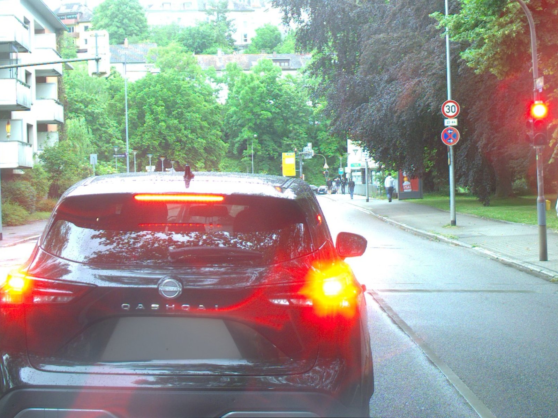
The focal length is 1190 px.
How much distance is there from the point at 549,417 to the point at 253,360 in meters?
3.64

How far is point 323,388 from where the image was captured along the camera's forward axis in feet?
17.0

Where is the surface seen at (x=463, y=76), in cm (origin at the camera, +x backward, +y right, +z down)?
(-4533, 701, -501)

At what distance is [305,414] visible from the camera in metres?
5.11

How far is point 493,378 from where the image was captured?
979 cm

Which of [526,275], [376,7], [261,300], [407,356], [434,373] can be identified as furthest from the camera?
[376,7]

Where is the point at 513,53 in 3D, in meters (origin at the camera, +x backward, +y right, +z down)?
(-33.87, 6.66, -4.38)

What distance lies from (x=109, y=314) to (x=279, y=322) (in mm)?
728

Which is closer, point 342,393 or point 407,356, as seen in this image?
point 342,393

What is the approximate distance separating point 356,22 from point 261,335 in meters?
58.8

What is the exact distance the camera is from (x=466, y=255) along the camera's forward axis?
1028 inches

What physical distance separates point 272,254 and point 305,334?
38cm

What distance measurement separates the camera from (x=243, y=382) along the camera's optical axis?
5.10 m

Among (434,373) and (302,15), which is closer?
(434,373)

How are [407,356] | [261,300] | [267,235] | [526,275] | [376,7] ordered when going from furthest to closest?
[376,7] > [526,275] > [407,356] > [267,235] > [261,300]

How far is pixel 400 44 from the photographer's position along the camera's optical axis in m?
57.7

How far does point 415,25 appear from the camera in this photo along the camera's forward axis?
57641 millimetres

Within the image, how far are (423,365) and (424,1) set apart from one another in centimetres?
4121

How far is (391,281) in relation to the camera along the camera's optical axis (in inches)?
776

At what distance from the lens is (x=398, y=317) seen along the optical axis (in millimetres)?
14401

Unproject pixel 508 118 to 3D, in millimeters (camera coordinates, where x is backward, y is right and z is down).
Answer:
(-53061, 10178, -4006)

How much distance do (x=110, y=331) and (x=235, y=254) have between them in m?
0.63
